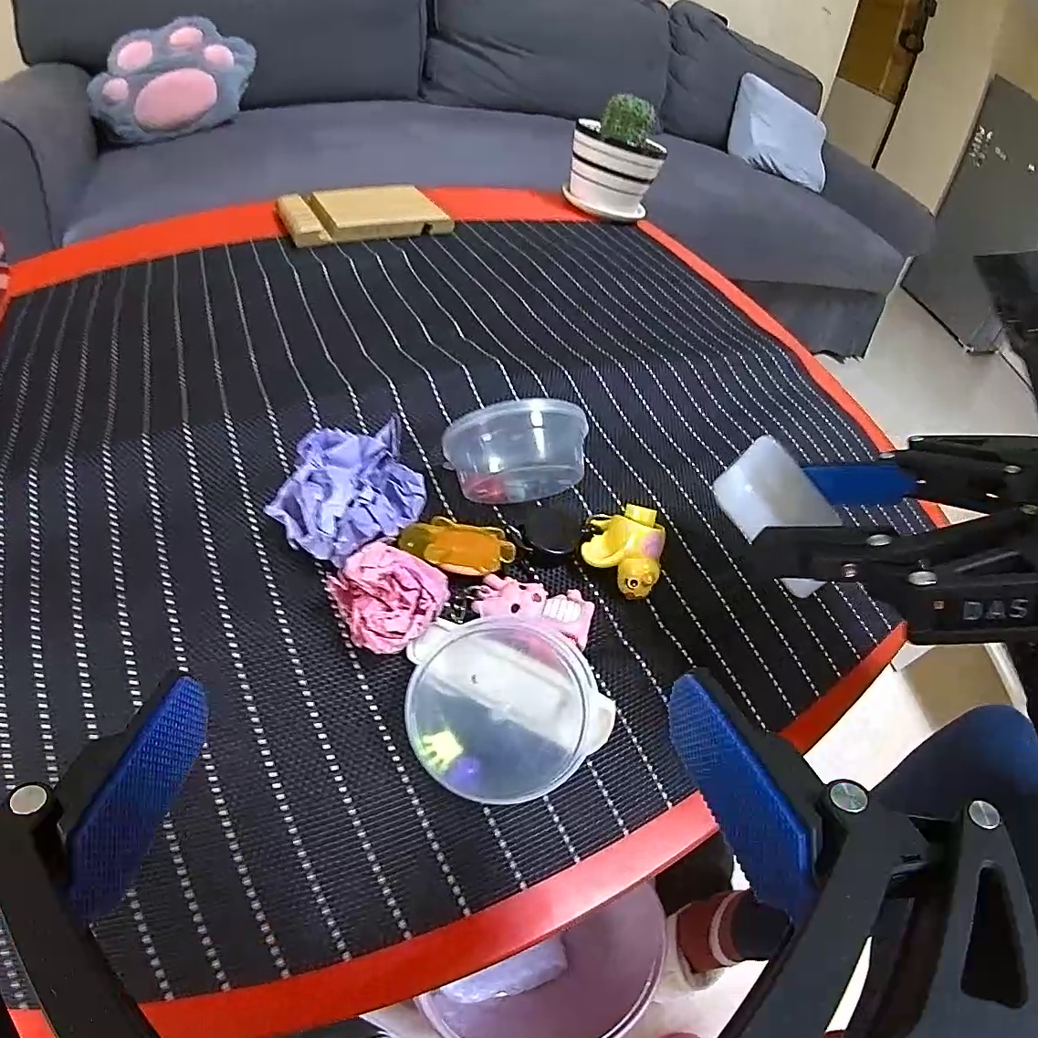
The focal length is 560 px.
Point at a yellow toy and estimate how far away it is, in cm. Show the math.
Pixel: (627, 541)
Edge pixels: (617, 581), (628, 505)
Apparent span = √((628 − 617)² + (581 − 505)²) = 77 px
Real span ≈ 3.1 cm
Depth = focal length × real span ÷ apparent span = 560 × 3.1 ÷ 77 = 22.5 cm
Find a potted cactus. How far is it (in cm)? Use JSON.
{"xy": [617, 158], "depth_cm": 42.5}
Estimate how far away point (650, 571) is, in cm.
21.0
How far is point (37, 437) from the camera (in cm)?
23.2
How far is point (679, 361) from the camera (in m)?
0.34
